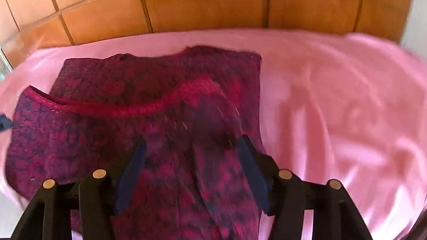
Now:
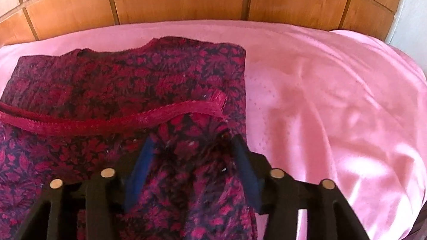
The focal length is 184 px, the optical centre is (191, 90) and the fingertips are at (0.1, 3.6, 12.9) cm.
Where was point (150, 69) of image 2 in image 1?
[186, 70]
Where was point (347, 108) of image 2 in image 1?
[350, 104]
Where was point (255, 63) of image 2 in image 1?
[270, 66]
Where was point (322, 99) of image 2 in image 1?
[326, 97]
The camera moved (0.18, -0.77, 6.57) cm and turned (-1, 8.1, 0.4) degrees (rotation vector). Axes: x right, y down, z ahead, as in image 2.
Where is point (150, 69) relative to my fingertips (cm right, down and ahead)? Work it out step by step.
Same point in image 1: (186, 70)
Lens distortion: small
With the camera's turn undone = (186, 70) rotated by (1, -8.1, -0.4) degrees = (159, 67)
Disparity in x = 159 - 150 = 9 px, too small to triangulate
Depth by eye ≈ 20.7 cm
Right of the camera ≈ -4.8 cm
Down from the camera ≈ -2.5 cm
Offset = (right, down, depth) - fingertips = (-4.8, -2.5, 20.7) - (0.1, 3.6, 12.9) = (-4.9, -6.1, 7.8) cm
Would the fingertips close on that exact spot? no
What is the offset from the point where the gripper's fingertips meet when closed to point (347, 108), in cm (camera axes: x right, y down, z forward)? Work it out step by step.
Same point in image 1: (350, 104)
Lens distortion: noticeable, but triangulation still works here
With the camera's turn undone = (350, 104) rotated by (1, -8.1, -0.4) degrees = (309, 99)
Disparity in x = 309 - 347 = -38 px
Pixels from centre = 309 - 191 = 118 px
Depth = (focal length × move right - pixels from centre × move ahead) / disparity = (184 × 0.18 - 118 × 6.57) / (-38) = (33.12 - 775.26) / (-38) = -742.14 / (-38) = 19.5 cm
Right of the camera ≈ 22.8 cm
Down from the camera ≈ 2.6 cm
Offset = (right, down, depth) - fingertips = (22.8, 2.6, 19.5) - (0.1, 3.6, 12.9) = (22.7, -1.0, 6.6) cm
Would the fingertips close on that exact spot? no
